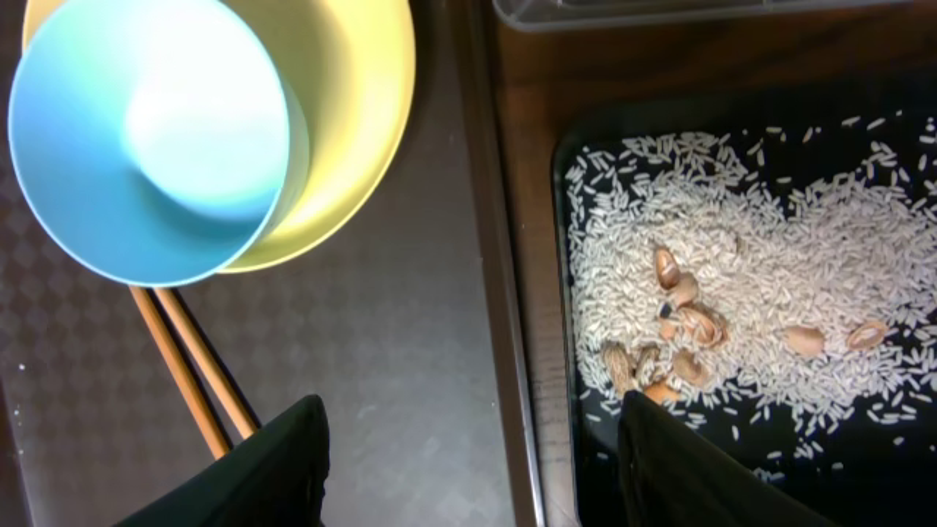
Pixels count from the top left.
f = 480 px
Relative to the claw's center line in the wrist camera, how far up or down is the black tray at x=873, y=492, in cm? Digits only. Positive means up.
-11.4
Point the gripper at the light blue bowl at x=151, y=116: going by the camera picture, up or down?
up
What advance is still needed to bring the fingertips level with the light blue bowl at x=151, y=116, in cm? Digits only.
16.9
What forward distance along the approach axis separates the fingertips from the black tray at x=873, y=492, in cm? Digits only.
8.2
